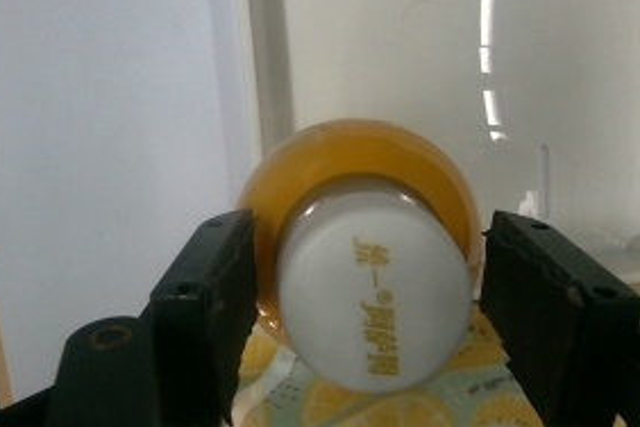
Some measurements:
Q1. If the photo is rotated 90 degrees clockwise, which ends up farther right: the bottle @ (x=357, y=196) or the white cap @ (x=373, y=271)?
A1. the bottle

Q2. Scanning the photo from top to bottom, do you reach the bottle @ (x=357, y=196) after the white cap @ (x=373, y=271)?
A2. no

